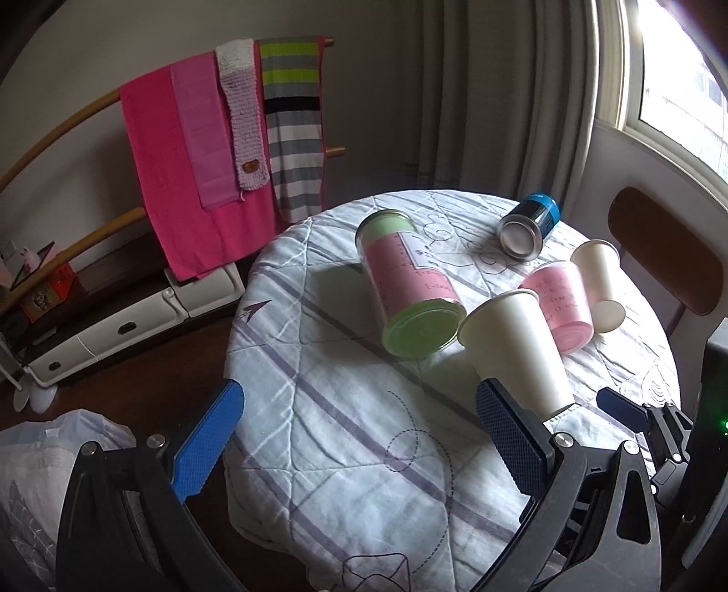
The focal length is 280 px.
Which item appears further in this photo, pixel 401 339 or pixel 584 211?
pixel 584 211

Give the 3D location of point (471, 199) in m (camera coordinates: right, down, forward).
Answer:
(0.195, -0.172, 0.430)

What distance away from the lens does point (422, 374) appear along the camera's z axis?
20.9 centimetres

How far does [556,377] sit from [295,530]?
191mm

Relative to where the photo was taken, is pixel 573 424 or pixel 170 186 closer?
pixel 573 424

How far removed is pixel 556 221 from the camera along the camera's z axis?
0.309 meters

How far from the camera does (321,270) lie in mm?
302

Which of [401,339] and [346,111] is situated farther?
[346,111]

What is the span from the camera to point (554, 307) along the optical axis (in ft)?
0.637

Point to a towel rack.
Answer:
(115,223)

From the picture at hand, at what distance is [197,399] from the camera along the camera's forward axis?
91.7 cm

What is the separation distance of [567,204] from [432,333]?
0.819 metres

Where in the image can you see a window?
(683, 68)

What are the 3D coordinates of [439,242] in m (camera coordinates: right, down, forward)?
(0.104, -0.072, 0.337)

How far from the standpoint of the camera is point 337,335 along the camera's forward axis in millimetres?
239

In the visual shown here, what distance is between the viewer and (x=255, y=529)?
13.1 cm

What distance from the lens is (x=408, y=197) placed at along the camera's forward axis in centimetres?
43.3

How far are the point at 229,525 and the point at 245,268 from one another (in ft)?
3.262

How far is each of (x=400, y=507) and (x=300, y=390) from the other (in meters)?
0.112

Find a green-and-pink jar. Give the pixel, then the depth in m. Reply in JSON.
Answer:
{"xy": [410, 292], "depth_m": 0.189}
